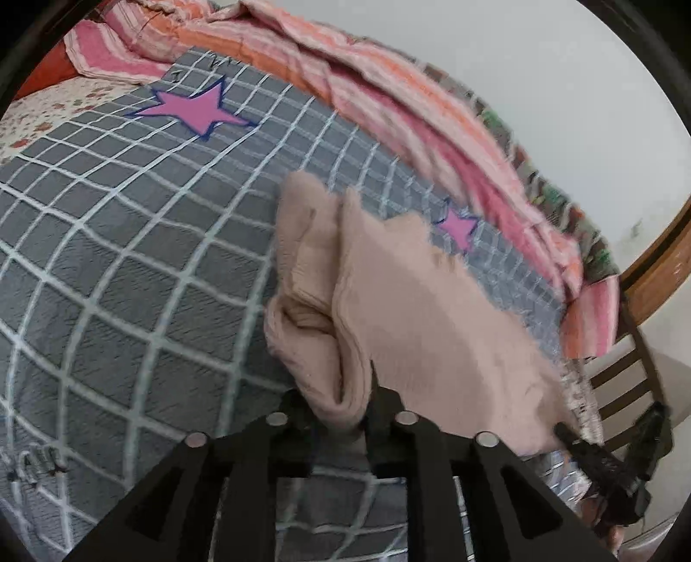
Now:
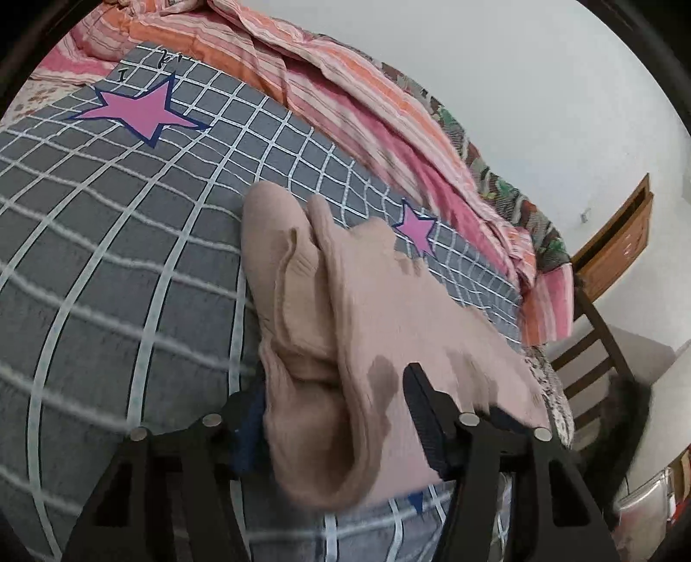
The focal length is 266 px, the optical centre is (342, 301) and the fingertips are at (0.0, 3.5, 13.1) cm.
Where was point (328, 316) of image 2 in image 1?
[331, 279]
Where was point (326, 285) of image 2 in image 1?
[337, 256]
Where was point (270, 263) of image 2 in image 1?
[293, 235]
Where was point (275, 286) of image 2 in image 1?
[292, 252]
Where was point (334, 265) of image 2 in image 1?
[345, 240]
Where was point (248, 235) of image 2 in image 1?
[280, 214]
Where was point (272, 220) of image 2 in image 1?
[300, 202]
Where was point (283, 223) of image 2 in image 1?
[308, 204]
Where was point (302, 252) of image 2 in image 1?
[318, 227]
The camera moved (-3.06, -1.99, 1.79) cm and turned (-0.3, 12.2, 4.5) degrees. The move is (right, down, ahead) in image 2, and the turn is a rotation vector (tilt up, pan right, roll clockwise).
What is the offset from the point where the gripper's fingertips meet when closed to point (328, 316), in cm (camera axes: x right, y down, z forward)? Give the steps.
Same point in image 1: (331, 279)
Lens distortion: small
Without the rotation = (331, 279) rotated by (0.3, -12.2, -4.5) degrees = (271, 280)
Disparity in x = 271 - 328 = -57 px
Pixels from centre = 271 - 342 = -71 px
Depth = (focal length * move right - pixels from centre * move ahead) / disparity = (266 * (-3.06) - (-71) * 1.79) / (-57) = (-813.96 - (-127.09)) / (-57) = -686.87 / (-57) = 12.1 cm
Right of the camera = (x - centre x) * depth / focal length = (328 - 342) * 12.1 / 266 = -0.6 cm
Down from the camera = (y - centre y) * depth / focal length = (316 - 301) * 12.1 / 266 = 0.7 cm
Offset = (right, down, depth) - fingertips = (-0.6, 0.7, 12.1) - (0.0, 3.5, 13.1) = (-0.6, -2.8, -1.0) cm
Would closing now pinch that exact spot? no
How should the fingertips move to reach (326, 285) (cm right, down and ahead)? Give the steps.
Same point in image 1: (337, 256)
Lens distortion: small
Without the rotation = (337, 256) rotated by (0.3, -12.2, -4.5) degrees = (276, 256)
Disparity in x = 276 - 326 = -50 px
Pixels from centre = 276 - 342 = -66 px
Depth = (focal length * move right - pixels from centre * move ahead) / disparity = (266 * (-3.06) - (-66) * 1.79) / (-50) = (-813.96 - (-118.14)) / (-50) = -695.82 / (-50) = 13.9 cm
Right of the camera = (x - centre x) * depth / focal length = (326 - 342) * 13.9 / 266 = -0.8 cm
Down from the camera = (y - centre y) * depth / focal length = (285 - 301) * 13.9 / 266 = -0.8 cm
Offset = (right, down, depth) - fingertips = (-0.8, -0.8, 13.9) - (0.0, 3.5, 13.1) = (-0.8, -4.3, 0.8) cm
Would closing now pinch that exact spot? no
